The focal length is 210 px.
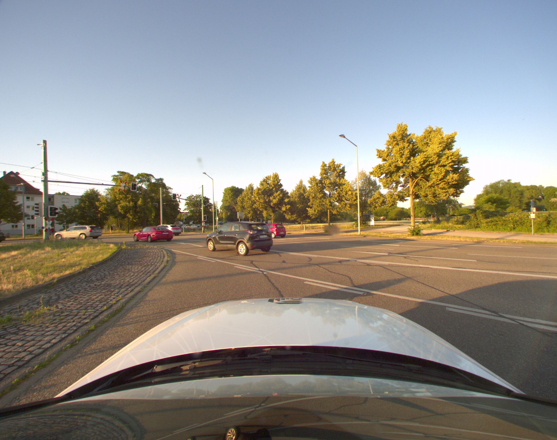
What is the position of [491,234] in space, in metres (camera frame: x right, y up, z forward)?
(17.69, -1.33, 17.65)

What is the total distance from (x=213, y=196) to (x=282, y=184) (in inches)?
510

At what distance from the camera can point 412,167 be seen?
1716 centimetres

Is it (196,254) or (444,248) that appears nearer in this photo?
(196,254)

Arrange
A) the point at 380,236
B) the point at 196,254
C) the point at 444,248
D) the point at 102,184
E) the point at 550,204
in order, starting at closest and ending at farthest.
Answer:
the point at 196,254 < the point at 444,248 < the point at 380,236 < the point at 102,184 < the point at 550,204

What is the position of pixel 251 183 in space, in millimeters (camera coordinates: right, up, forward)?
(-6833, 7745, 46106)

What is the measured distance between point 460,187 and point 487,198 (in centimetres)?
5990

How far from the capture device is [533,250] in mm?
10151

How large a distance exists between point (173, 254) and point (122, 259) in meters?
2.02

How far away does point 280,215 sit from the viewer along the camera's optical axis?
77556mm

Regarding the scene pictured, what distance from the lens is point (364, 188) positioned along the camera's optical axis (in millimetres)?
30737

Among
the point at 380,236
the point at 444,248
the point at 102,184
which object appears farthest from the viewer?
the point at 102,184

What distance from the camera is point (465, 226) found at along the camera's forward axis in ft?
77.5

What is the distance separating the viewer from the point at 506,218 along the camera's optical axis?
70.0 ft

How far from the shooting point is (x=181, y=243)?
52.9ft

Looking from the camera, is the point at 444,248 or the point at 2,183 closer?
the point at 444,248

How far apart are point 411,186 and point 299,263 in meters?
17.1

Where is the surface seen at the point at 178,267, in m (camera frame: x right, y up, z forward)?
(-3.55, -1.65, 7.09)

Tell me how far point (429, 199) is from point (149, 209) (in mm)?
49853

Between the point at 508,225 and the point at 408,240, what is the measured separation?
48.0ft

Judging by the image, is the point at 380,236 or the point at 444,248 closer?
the point at 444,248

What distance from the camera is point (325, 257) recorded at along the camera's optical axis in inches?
343

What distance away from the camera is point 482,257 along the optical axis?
8555mm
